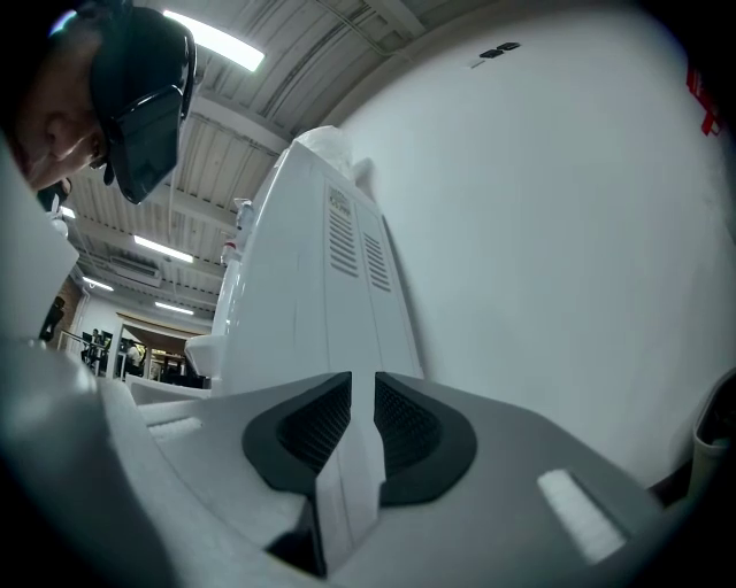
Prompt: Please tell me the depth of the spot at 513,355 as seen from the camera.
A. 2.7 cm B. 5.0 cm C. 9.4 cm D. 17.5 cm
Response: D.

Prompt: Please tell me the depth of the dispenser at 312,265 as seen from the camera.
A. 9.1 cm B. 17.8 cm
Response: B.

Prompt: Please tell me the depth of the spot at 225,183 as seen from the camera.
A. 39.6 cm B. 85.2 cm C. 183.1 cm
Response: C.

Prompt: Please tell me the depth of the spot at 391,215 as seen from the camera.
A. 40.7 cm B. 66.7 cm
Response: A.

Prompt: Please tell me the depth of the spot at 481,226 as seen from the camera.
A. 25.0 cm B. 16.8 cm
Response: A.

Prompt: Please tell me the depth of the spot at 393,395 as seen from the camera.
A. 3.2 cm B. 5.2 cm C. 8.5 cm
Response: C.

